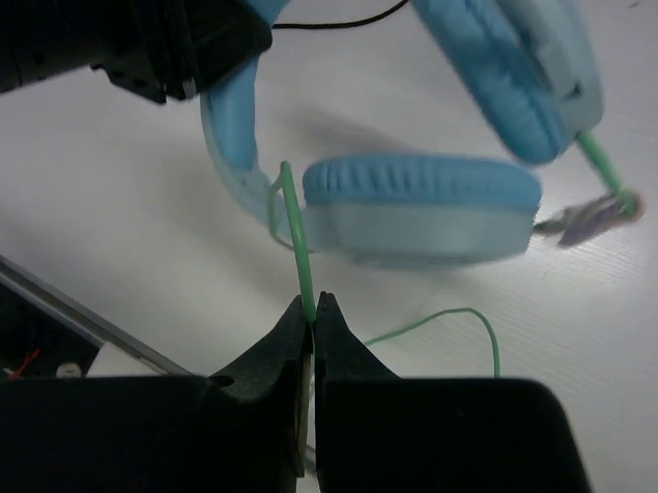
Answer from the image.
Say which is more distant from the camera: point (260,247) or point (21,207).
[1] point (21,207) [2] point (260,247)

[1]

Estimate the distance between the camera and point (237,242).
[1] 89.3 cm [2] 42.2 cm [3] 189.0 cm [4] 400.1 cm

[2]

For point (146,40) and point (318,131), whose distance to the camera is larger?
[1] point (146,40) [2] point (318,131)

[2]

Estimate, in the real 3D scene, the distance from point (260,247) to point (21,207).
[1] 48.6 cm [2] 30.8 cm

[2]

What's the depth to point (74,297)?
[1] 45.3 cm [2] 95.9 cm [3] 202.9 cm

[1]

In the actual world, point (74,297) is how far from point (368,67)?
[1] 74.0 cm [2] 22.2 cm [3] 40.5 cm [4] 12.1 cm

[3]

Estimate the camera's range to point (368,67).
[1] 93.1 cm [2] 62.3 cm [3] 139.0 cm [4] 41.8 cm

[4]

